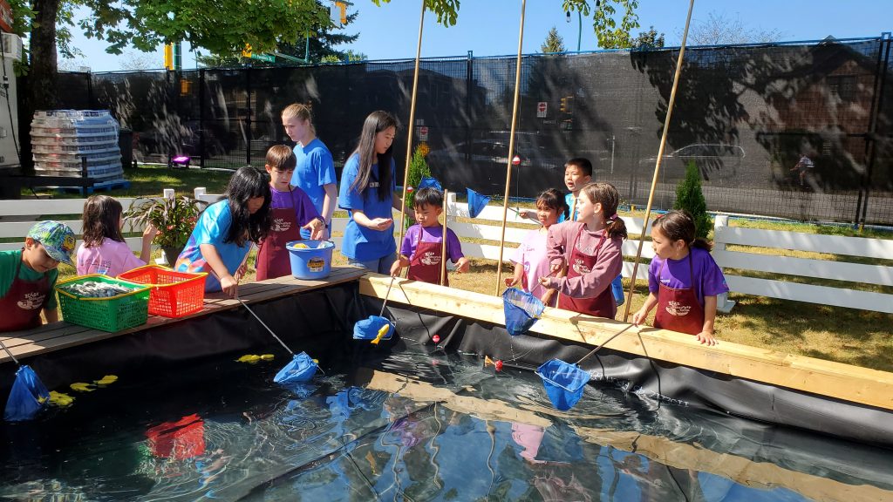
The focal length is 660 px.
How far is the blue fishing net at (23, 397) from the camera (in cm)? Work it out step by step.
Edge pixels: (25, 365), (25, 421)
True span ≈ 24.2 cm
Span in the image = 421 - 365 = 56 px
Distance = focal length × true span / span in the image = 660 × 24.2 / 56 = 285.2 cm
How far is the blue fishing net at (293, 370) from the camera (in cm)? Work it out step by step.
Edge pixels: (305, 352), (276, 383)
True span ≈ 22.8 cm
Span in the image = √((305 - 276)² + (383 - 352)²) = 42 px
Distance = focal length × true span / span in the image = 660 × 22.8 / 42 = 358.3 cm
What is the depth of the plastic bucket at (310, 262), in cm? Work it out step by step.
Edge pixels: (286, 246), (334, 246)
True span ≈ 32.2 cm
Span in the image = 334 - 286 = 48 px
Distance = focal length × true span / span in the image = 660 × 32.2 / 48 = 442.8 cm
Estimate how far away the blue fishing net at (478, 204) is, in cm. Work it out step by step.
Edge pixels: (472, 189), (472, 218)
True span ≈ 21.4 cm
Span in the image = 218 - 189 = 29 px
Distance = focal length × true span / span in the image = 660 × 21.4 / 29 = 487.0 cm
